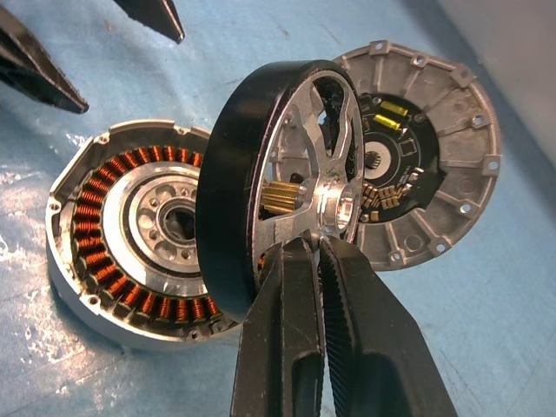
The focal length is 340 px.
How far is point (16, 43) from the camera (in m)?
0.125
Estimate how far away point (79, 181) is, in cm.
13.8
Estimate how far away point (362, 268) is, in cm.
7.8
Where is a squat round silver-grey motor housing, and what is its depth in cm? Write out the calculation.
Location: (124, 269)
Endpoints: (118, 124), (149, 348)
Span in pixels = √((149 - 118)² + (348 - 124)²) = 226 px
True span ≈ 9.5 cm
Depth = focal length × true span / span in pixels = 340 × 9.5 / 226 = 14.3 cm
